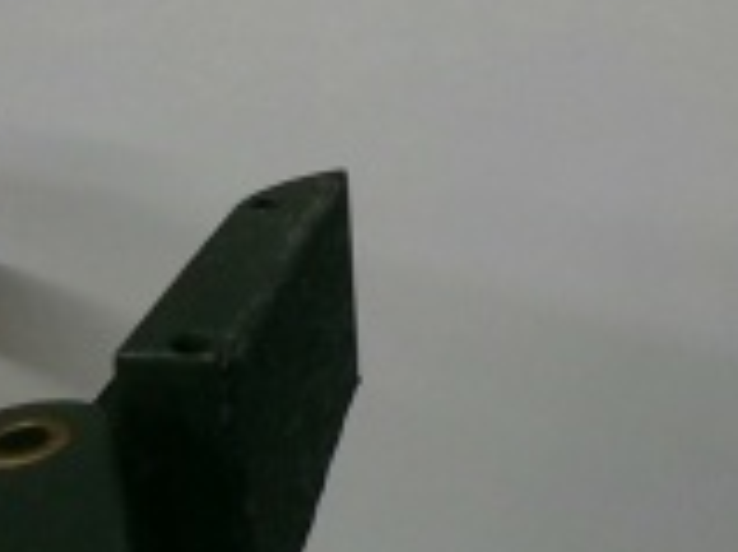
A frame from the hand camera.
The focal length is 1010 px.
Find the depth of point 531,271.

230 mm

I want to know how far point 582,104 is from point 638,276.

61 mm

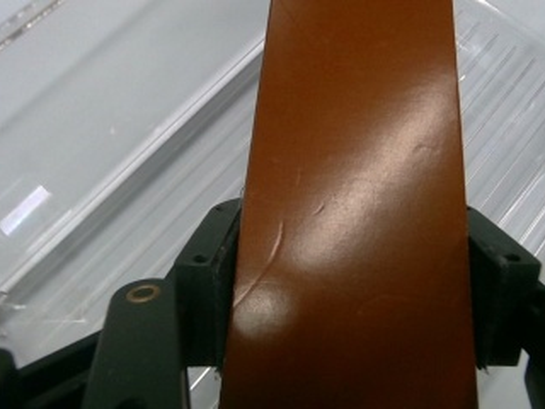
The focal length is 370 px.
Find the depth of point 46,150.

174 mm

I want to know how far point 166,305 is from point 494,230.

70 mm

